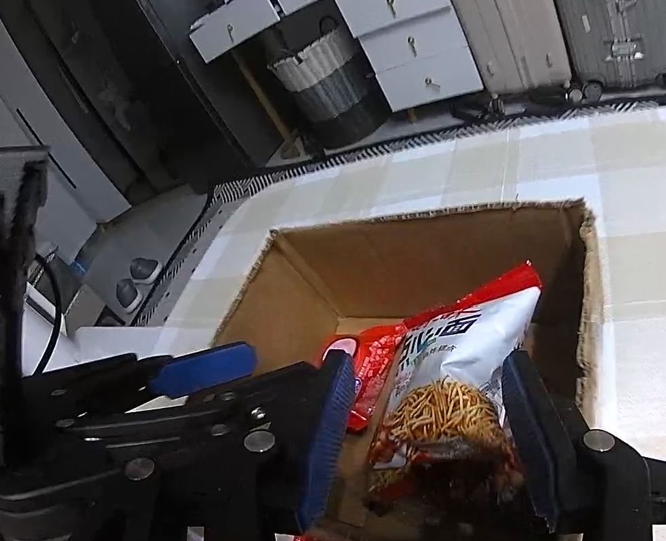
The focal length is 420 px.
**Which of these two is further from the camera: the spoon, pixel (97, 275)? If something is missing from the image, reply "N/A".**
N/A

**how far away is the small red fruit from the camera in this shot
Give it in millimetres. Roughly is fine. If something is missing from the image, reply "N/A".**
N/A

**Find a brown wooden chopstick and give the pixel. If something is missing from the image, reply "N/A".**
N/A

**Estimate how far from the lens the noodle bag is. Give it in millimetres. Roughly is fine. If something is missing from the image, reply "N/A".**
Roughly 148 millimetres.

